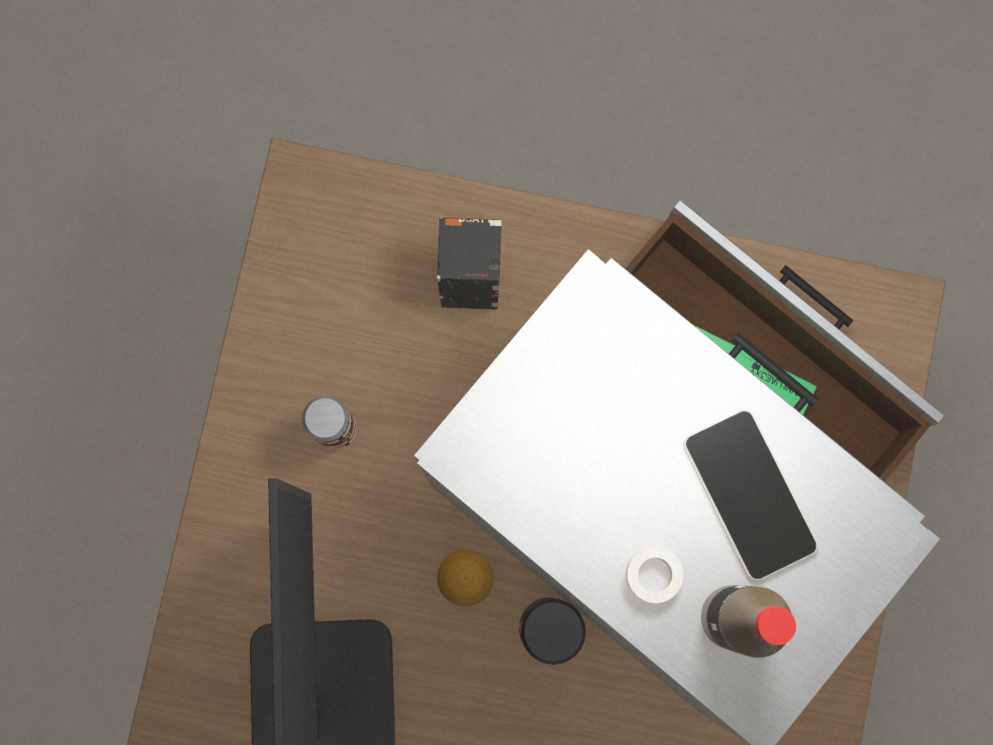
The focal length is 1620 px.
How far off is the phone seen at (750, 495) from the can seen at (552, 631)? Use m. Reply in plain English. In the real scene, the can seen at (552, 631) and the phone seen at (750, 495) are separated by 0.4 meters, point to point.
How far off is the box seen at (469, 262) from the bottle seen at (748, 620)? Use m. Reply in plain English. In the real scene, the bottle seen at (748, 620) and the box seen at (469, 262) are separated by 0.6 meters, point to point.
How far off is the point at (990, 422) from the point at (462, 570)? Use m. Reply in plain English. In the real scene, the point at (462, 570) and the point at (990, 422) are separated by 1.4 meters, point to point.
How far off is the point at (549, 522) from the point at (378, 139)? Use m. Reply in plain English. In the real scene, the point at (378, 139) and the point at (549, 522) are separated by 1.6 meters, point to point.
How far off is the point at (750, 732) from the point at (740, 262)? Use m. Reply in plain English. In the real scene, the point at (740, 262) and the point at (750, 732) are separated by 0.6 meters, point to point.
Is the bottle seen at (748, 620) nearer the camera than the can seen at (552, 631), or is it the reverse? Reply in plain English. Between the bottle seen at (748, 620) and the can seen at (552, 631), the lens is nearest to the bottle.
